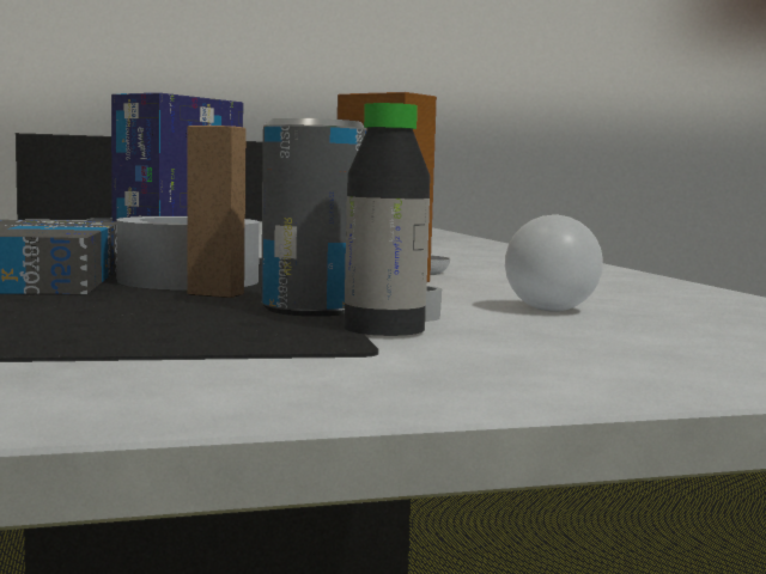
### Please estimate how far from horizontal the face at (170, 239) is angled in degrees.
roughly 90 deg

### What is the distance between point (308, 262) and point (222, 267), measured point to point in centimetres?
roughly 10 centimetres

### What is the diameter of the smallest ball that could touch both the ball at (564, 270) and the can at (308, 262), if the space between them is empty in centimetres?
roughly 10 centimetres

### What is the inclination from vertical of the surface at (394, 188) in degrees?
roughly 0 deg

